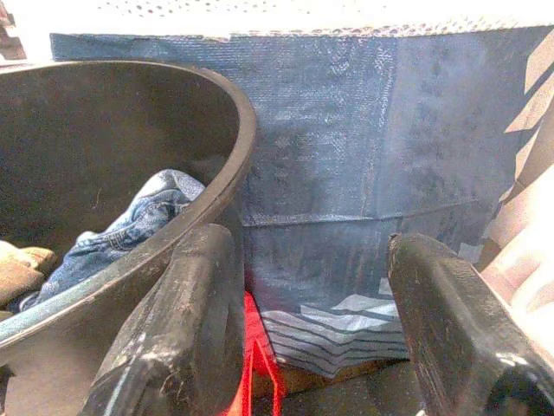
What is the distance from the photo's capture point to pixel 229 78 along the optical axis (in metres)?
0.32

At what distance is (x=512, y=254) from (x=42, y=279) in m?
0.64

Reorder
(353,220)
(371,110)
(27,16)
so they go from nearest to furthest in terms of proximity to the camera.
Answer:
(27,16) → (371,110) → (353,220)

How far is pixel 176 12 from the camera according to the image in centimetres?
27.8

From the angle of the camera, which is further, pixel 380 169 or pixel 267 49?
pixel 380 169

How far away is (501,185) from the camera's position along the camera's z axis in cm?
47.3

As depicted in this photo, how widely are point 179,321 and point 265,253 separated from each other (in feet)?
1.35

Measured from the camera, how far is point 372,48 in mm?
322

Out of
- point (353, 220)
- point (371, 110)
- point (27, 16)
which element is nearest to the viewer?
point (27, 16)

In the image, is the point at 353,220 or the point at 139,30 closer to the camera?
the point at 139,30

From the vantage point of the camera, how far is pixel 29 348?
100 mm

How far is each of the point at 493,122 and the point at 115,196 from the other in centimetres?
43.6

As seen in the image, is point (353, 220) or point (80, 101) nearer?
point (80, 101)

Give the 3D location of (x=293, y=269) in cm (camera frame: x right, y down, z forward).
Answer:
(2.0, 8.7, 49.8)

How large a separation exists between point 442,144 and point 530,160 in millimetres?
171

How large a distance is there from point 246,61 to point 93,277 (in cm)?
25.6

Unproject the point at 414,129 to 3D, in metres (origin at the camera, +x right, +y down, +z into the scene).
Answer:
(0.149, -0.087, 0.383)

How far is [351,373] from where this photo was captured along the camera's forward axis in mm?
778

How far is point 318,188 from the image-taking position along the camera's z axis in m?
0.41

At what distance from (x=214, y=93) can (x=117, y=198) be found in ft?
0.66

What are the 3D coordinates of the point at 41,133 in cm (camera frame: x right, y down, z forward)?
(-22.7, -7.1, 33.1)

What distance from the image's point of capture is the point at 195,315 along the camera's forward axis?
0.06 meters

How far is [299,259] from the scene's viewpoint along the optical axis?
486 mm
